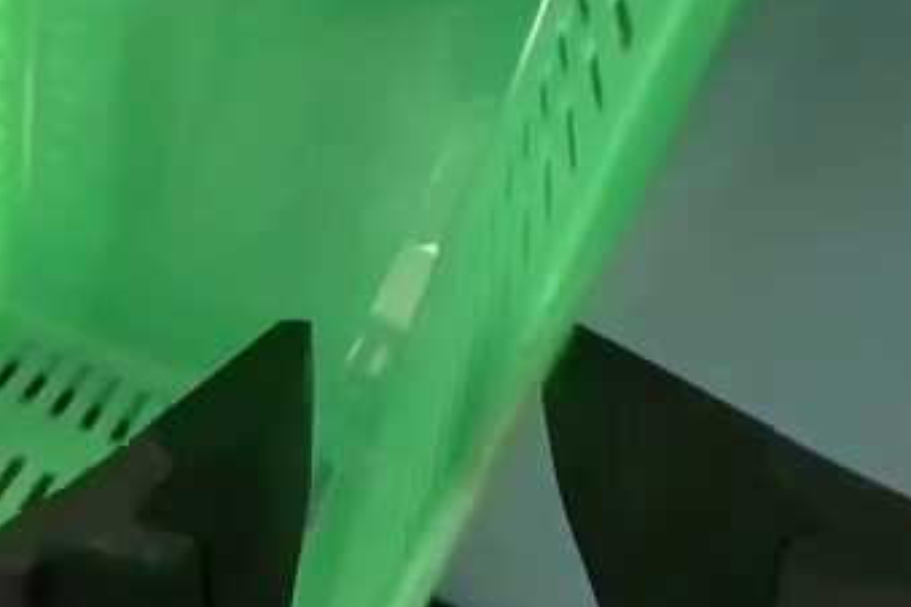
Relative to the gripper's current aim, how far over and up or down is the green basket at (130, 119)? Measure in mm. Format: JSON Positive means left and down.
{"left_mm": 52, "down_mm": -15}
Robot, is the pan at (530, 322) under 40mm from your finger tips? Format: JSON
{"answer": null}
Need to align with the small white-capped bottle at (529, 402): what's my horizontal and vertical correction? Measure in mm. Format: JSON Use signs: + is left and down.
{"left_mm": null, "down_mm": null}
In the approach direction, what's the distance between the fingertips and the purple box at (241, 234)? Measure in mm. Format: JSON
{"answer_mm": null}
